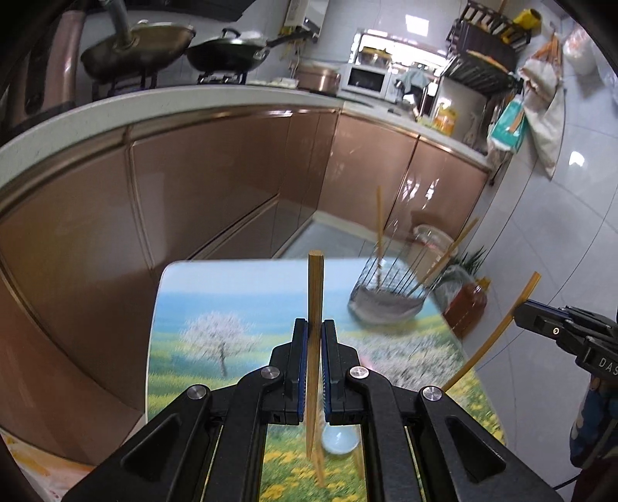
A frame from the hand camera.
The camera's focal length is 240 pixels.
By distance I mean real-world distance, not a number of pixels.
The direct distance between the point at <407, 351> and the point at <493, 134> works out to forty inches.
The direct distance between the point at <360, 451> and the point at <265, 222> works out to thirty inches.
The direct distance between the point at <290, 80> and the point at <132, 141> works out to fifty-three inches.
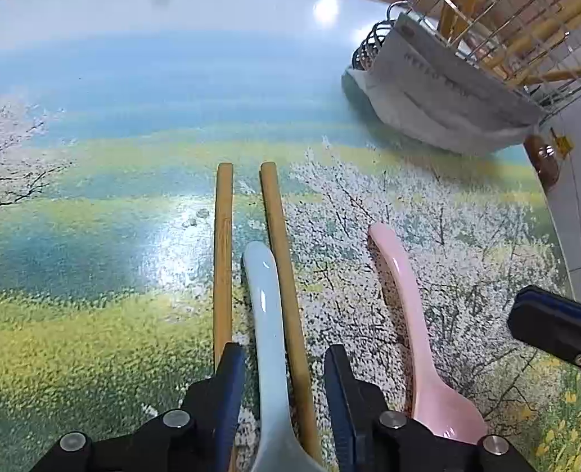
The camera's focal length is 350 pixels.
The direct distance between the point at <147, 121> and the point at <270, 314> works out to five inches.
The direct distance between the point at <463, 427> and the point at <463, 172> works out to seven inches.
The direct distance between the point at <552, 189> and the point at <90, 31> works out to forty-one inches.
